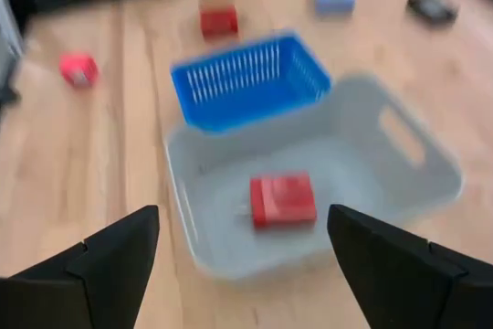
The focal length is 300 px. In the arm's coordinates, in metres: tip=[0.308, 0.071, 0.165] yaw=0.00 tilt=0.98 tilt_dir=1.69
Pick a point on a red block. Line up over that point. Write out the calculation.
Red block: pixel (283, 200)
Going straight down, the gripper lands at: (262, 301)
Gap right in the image ≈ 0.027 m
Gap up in the image ≈ 0.075 m
Image right, in the arm's axes = (cos(yaw), sin(yaw)) = (cos(0.00), sin(0.00)) = (1.000, 0.000)
Image up, in the arm's axes = (-sin(yaw), cos(yaw)) = (0.000, 1.000)
Move = gap right × image right + gap up × image up = 0.027 × (1.000, 0.000) + 0.075 × (0.000, 1.000) = (0.027, 0.075) m
Target = tip + move = (0.308, 0.071) + (0.027, 0.075) = (0.335, 0.146) m
Distance to move = √(0.027² + 0.075²) = 0.080 m
Lined up already (within 0.02 m)? 0.080 ≥ 0.02, so no
